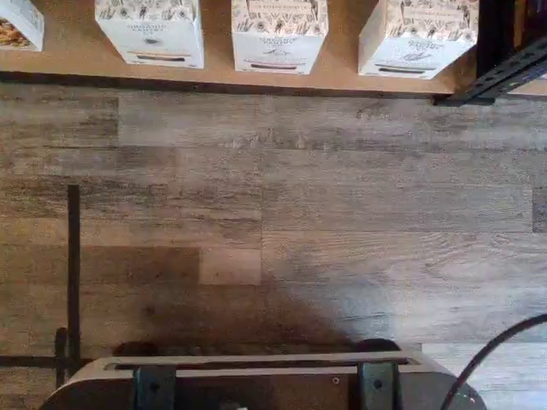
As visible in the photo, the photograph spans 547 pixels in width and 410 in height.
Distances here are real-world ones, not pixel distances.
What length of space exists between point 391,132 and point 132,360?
0.58m

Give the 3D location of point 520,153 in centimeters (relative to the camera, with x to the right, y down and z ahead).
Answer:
(43.2, -11.0, 93.3)

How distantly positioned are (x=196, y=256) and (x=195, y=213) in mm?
75

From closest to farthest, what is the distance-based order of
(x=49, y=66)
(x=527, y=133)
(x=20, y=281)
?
(x=49, y=66)
(x=20, y=281)
(x=527, y=133)

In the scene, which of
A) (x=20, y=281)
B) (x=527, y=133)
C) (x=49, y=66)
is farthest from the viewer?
(x=527, y=133)

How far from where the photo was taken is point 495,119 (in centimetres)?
93.1

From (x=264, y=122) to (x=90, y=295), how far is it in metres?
0.42

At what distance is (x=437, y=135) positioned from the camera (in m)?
0.92

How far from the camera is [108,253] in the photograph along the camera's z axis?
87.6cm

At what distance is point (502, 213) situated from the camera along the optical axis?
0.93 metres

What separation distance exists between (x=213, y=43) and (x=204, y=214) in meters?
0.28

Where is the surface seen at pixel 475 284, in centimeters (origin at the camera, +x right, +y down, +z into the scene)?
(34.7, 12.5, 92.2)

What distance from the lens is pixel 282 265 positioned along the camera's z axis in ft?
2.94

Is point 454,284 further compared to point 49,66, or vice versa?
point 454,284

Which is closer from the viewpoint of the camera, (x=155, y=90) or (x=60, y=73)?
(x=60, y=73)

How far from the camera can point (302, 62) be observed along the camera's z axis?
76.9 cm

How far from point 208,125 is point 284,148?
0.447 feet

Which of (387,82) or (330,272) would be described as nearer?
(387,82)

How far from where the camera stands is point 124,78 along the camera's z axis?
0.82 metres

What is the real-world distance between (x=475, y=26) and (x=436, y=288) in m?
0.45

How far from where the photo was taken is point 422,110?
92.2 centimetres

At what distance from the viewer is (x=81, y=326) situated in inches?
34.25

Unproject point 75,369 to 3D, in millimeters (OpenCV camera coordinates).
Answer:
(-343, 259, 868)
